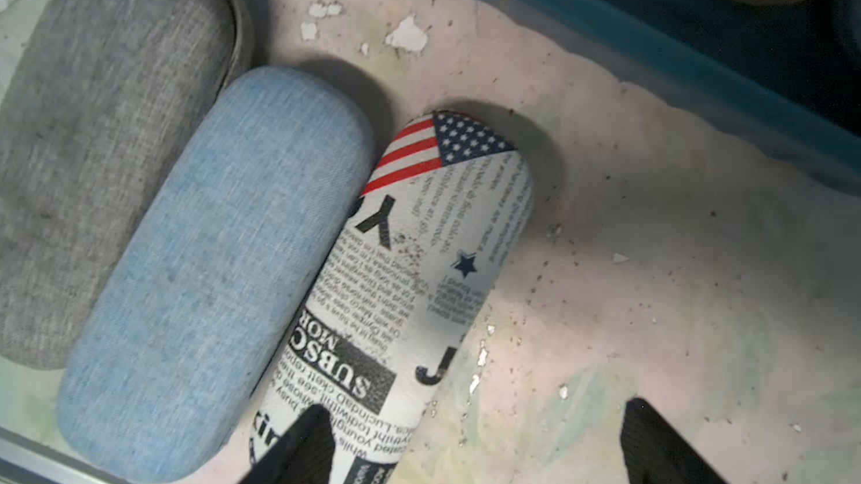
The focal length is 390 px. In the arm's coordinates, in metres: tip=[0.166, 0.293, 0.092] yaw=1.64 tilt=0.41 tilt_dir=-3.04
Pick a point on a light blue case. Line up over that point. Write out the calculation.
Light blue case: at (205, 289)
Spot straight below the gripper: (469, 334)
Gap right in the image ≈ -0.093 m
Gap up in the image ≈ 0.015 m
Image right, in the arm's axes = (cos(yaw), sin(yaw)) = (cos(1.64), sin(1.64)) = (-0.069, 0.998)
Image up, in the arm's axes = (-sin(yaw), cos(yaw)) = (-0.998, -0.069)
Move = gap right × image right + gap up × image up = -0.093 × (-0.069, 0.998) + 0.015 × (-0.998, -0.069) = (-0.009, -0.094) m
Goal = tip + move = (0.166, 0.293) + (-0.009, -0.094) = (0.157, 0.199) m
Distance to move = √((-0.009)² + (-0.094)²) = 0.094 m
Lined up already (within 0.02 m)? 0.094 ≥ 0.02, so no
